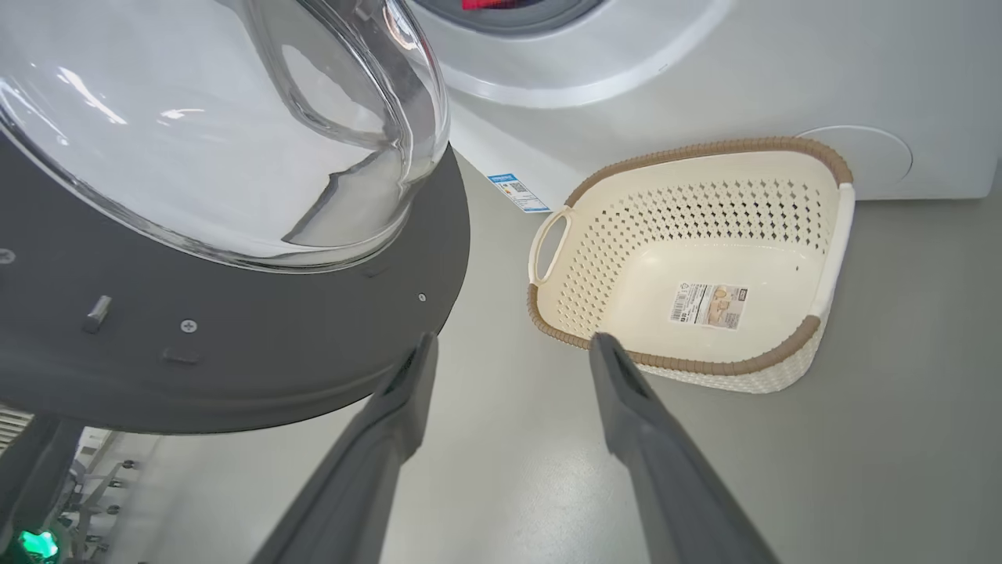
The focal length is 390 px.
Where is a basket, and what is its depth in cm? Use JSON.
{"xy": [693, 267], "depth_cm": 50.4}
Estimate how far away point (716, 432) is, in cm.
41.4
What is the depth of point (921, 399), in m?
0.32
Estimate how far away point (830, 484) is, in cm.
33.5
